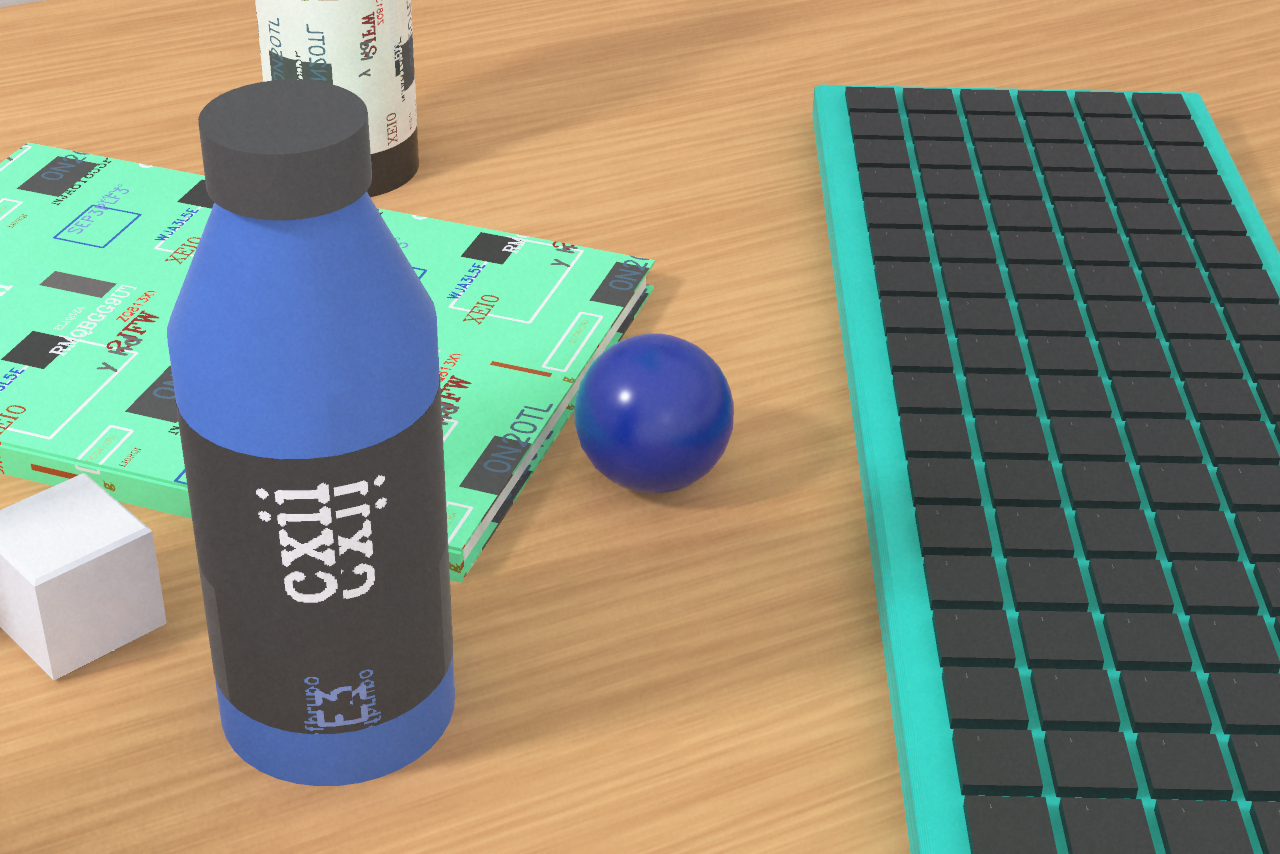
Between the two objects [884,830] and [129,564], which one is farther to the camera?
[129,564]

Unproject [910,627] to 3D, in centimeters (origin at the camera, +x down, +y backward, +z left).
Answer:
(4.4, -44.1, -6.0)

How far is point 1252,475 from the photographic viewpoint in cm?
48.5

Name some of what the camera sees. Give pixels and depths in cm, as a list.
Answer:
- keyboard [1064,462]: 48.8 cm
- ball [654,413]: 47.7 cm

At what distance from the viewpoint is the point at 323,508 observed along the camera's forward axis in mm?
376

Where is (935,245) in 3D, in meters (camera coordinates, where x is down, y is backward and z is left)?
(-0.053, -0.579, -0.086)

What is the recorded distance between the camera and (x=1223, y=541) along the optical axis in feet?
1.519

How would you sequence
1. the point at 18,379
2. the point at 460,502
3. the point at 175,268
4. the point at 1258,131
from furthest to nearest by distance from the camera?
the point at 1258,131
the point at 175,268
the point at 18,379
the point at 460,502

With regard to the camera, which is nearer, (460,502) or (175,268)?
(460,502)

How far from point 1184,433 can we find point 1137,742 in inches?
4.47

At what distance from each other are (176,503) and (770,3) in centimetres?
36.1

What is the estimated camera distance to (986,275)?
56.0 centimetres

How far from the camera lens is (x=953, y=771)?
404 millimetres

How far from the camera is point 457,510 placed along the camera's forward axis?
48.0 cm

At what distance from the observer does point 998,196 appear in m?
0.600

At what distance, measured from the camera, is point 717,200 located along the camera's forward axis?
2.063 feet

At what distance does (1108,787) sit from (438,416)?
0.500ft

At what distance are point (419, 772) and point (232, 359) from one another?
108 mm
